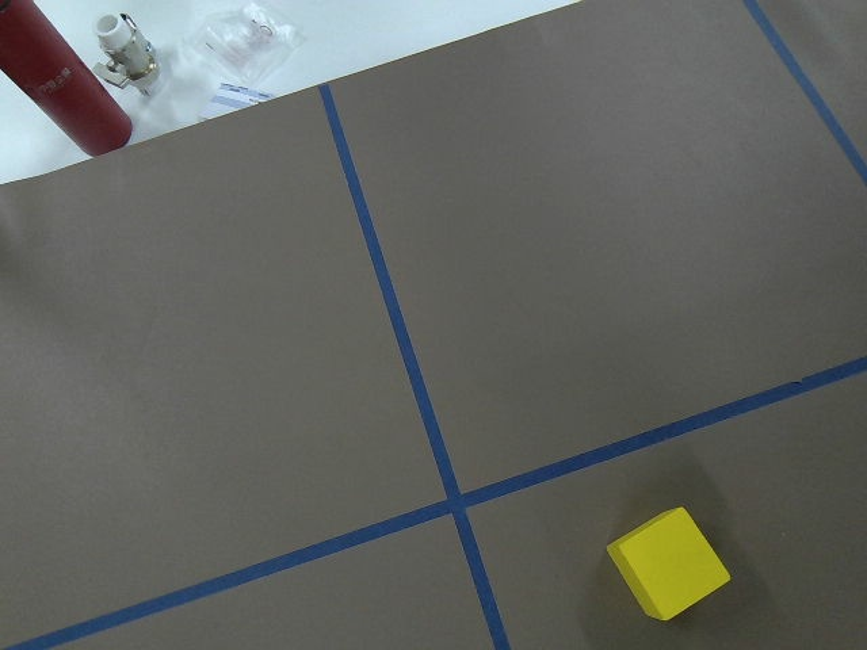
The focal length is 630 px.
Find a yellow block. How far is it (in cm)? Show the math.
Position in the image: (668, 561)
Opposite edges: (629, 590), (706, 538)
Apparent size = sqrt((706 - 629)^2 + (590 - 538)^2) = 93 px
Physical size ≈ 6.3 cm
Depth = focal length * physical size / apparent size = 630 * 6.3 / 93 = 42.7 cm
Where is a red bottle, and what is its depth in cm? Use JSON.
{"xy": [60, 85], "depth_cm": 61.4}
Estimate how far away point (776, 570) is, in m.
0.426
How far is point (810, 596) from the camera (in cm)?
41.9
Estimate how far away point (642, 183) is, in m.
0.531
